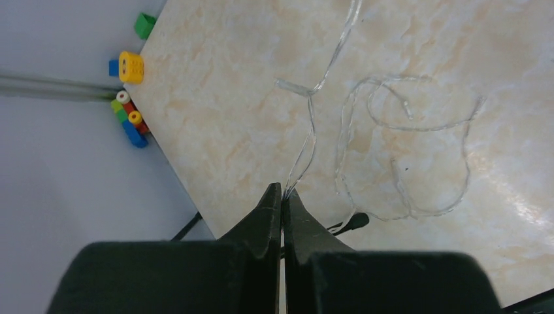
For this image, determine the depth of the surface at (x=41, y=239).
[A] 0.203 metres
[B] 0.398 metres
[B]

Of the two, the surface at (x=522, y=250) and the surface at (x=204, y=101), which one is farther back?
[A] the surface at (x=204, y=101)
[B] the surface at (x=522, y=250)
[A]

Of the surface at (x=319, y=275) and the surface at (x=114, y=83), which has the smaller depth?
[A] the surface at (x=319, y=275)
[B] the surface at (x=114, y=83)
[A]

How far is the surface at (x=194, y=237) from where the picture was taken?
[A] 0.530 metres
[B] 0.331 metres
[A]

Find the depth of the surface at (x=468, y=119).
[A] 0.584 metres
[B] 0.165 metres
[C] 0.087 metres
[D] 0.310 metres
[D]

